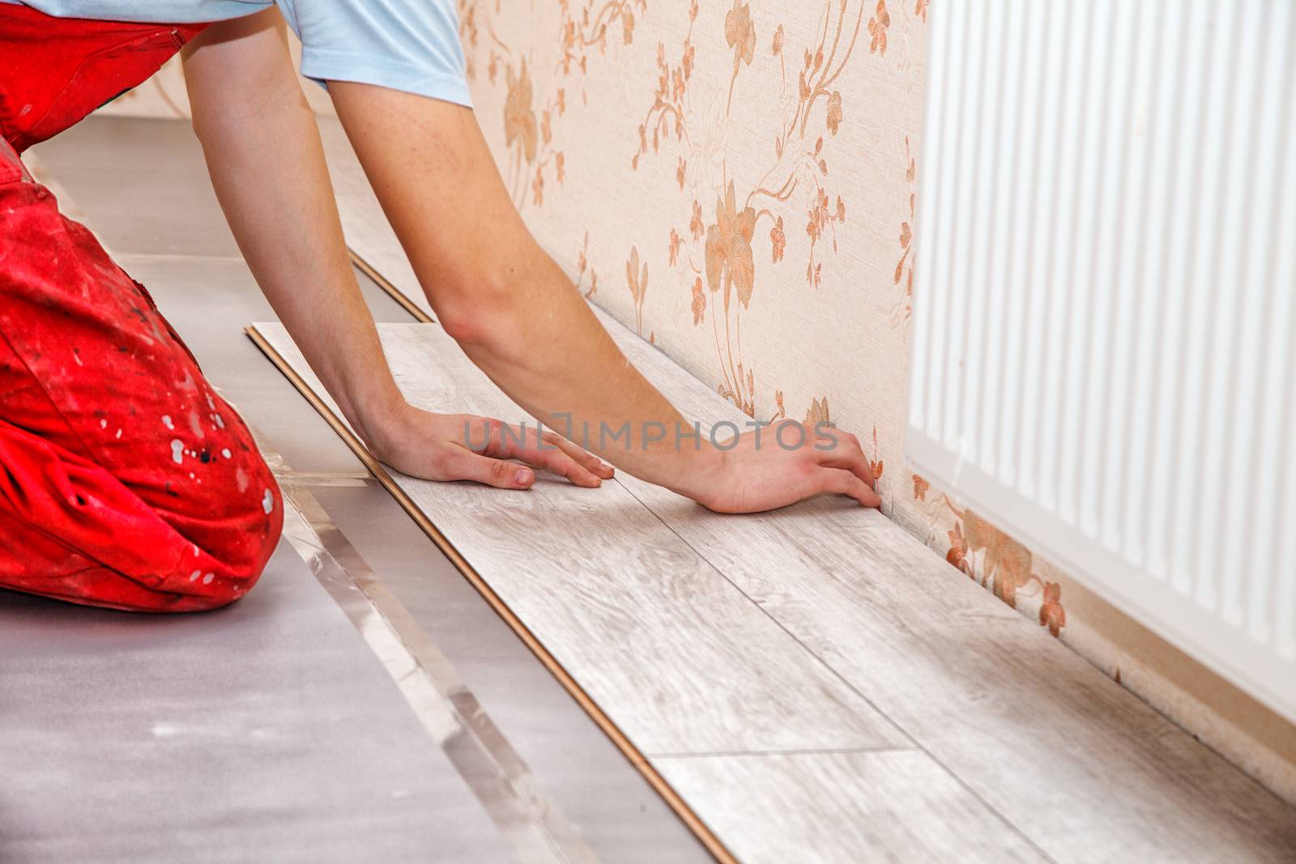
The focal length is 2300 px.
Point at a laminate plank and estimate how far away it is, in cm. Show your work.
Pixel: (619, 593)
Edges: (261, 324), (904, 744)
Size in pixels = sqrt((904 - 261)**2 + (744 - 324)**2) = 768 px
Physical size ~ 68.0 cm
Depth = focal length * physical size / size in pixels = 2300 * 68.0 / 768 = 203.6 cm
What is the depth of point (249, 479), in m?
1.991
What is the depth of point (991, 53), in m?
1.833
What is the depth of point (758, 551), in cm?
217.2
